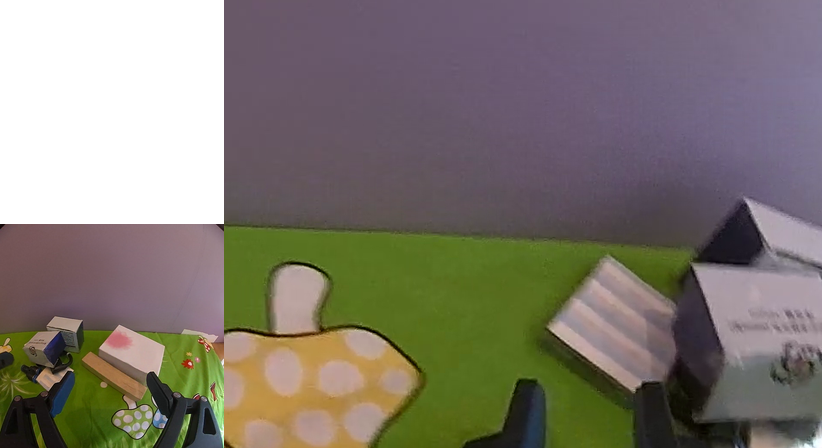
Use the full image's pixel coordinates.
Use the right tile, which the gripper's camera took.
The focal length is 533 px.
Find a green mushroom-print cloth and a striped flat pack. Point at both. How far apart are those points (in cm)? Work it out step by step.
Green mushroom-print cloth: pixel (429, 288), depth ≈ 16.3 cm
Striped flat pack: pixel (614, 323), depth ≈ 17.7 cm
Gap in the image plane ≈ 6.0 cm
Depth gap = 17.7 − 16.3 = 1.4 cm
Straight-line distance = √(gap in the image plane² + depth gap²) = √(6.0² + 1.4²) = 6.2 cm
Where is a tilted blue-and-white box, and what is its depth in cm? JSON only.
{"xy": [772, 358], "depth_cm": 14.5}
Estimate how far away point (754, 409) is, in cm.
15.5
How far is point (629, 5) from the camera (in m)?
0.140
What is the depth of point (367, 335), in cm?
14.2
